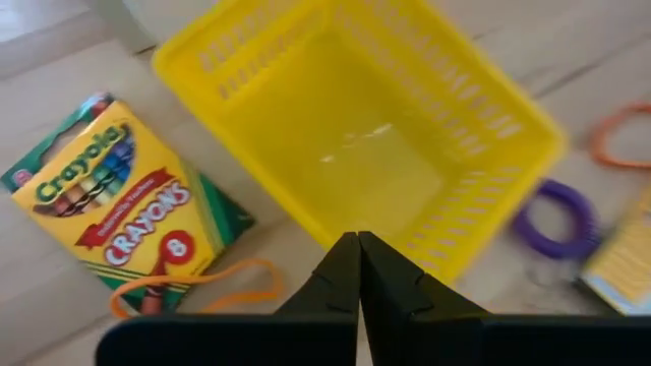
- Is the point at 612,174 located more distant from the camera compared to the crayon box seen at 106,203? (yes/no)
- Yes
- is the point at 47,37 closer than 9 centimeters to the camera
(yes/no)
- No
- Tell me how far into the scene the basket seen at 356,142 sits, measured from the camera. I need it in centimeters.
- 20 centimeters or so.
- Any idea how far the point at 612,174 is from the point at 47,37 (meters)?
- The distance is about 0.36 meters.
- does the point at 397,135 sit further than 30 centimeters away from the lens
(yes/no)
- No
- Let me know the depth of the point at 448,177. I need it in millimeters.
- Close to 198 millimeters.
